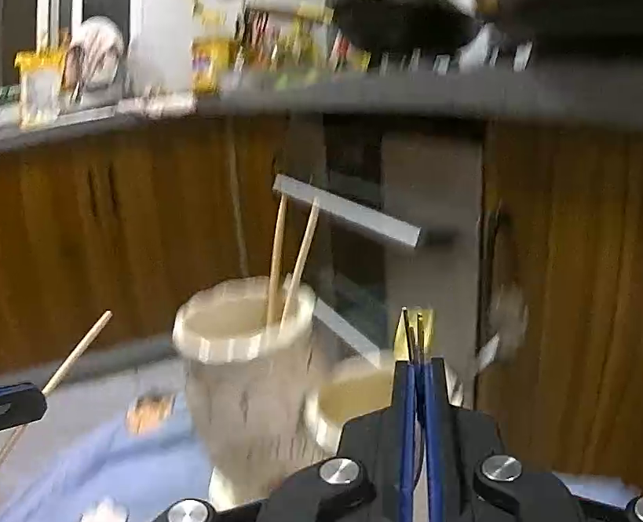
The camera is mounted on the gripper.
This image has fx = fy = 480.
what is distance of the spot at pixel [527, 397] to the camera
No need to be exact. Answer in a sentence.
Measured from the camera, the spot at pixel [527, 397] is 475 mm away.
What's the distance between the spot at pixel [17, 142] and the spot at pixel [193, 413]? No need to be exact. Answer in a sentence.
The straight-line distance between the spot at pixel [17, 142] and the spot at pixel [193, 413] is 1217 mm.
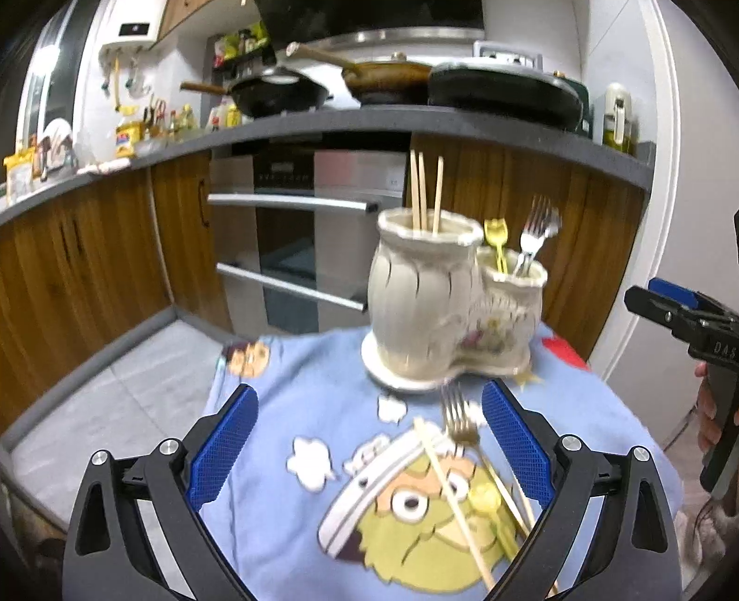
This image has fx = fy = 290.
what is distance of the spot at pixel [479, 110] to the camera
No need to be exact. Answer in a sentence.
Measured from the camera, the spot at pixel [479, 110] is 362 mm away.
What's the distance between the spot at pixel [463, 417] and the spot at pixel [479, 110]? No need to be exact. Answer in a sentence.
The straight-line distance between the spot at pixel [463, 417] and the spot at pixel [479, 110] is 438 mm.
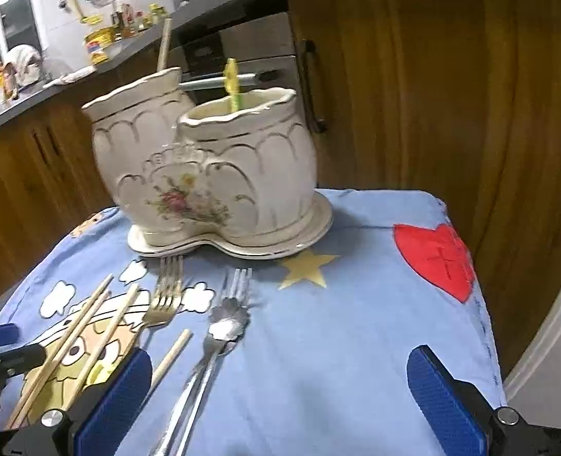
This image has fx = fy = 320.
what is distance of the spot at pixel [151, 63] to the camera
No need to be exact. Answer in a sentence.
Measured from the camera, the spot at pixel [151, 63] is 846 mm away.
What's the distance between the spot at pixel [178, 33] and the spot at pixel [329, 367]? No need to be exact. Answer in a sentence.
The straight-line distance between the spot at pixel [178, 33] and the spot at pixel [329, 367] is 863 mm.
